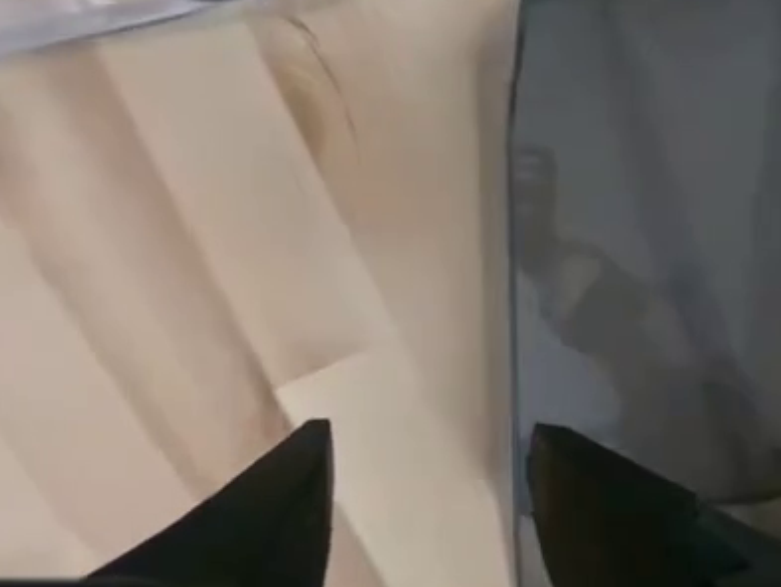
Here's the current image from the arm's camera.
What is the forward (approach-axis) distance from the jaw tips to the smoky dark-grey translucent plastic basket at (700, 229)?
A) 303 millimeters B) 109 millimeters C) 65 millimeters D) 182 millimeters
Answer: B)
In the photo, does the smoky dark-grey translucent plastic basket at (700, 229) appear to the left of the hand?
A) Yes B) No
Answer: B)
